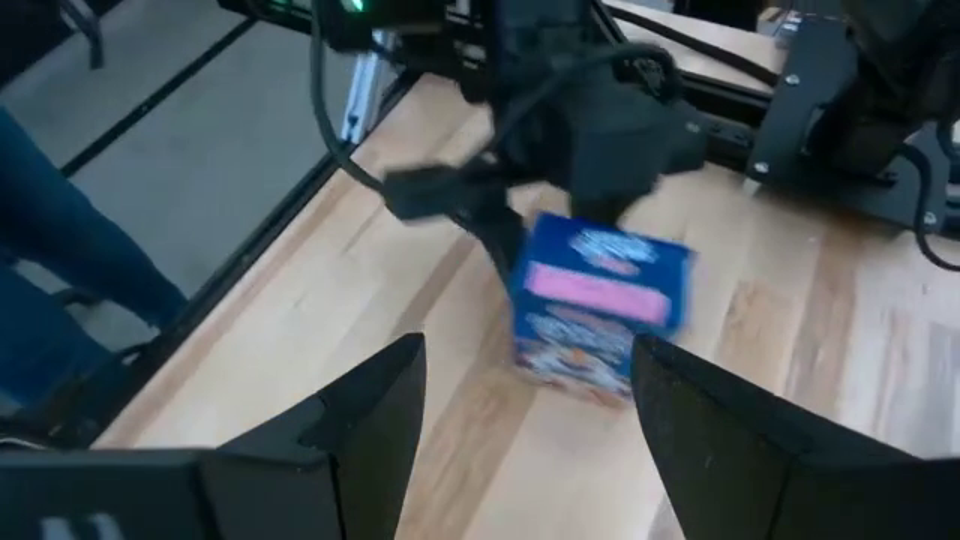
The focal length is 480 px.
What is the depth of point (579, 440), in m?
0.28
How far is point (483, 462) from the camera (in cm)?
28.1
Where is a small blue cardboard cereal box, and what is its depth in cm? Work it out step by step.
Pixel: (597, 287)
Edge pixels: (510, 292), (673, 332)
Apparent span = sqrt((673 - 510)^2 + (332 - 292)^2) = 168 px
Physical span: about 7.4 cm
Distance = focal length * physical span / apparent span = 480 * 7.4 / 168 = 21.1 cm
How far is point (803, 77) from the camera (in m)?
0.39
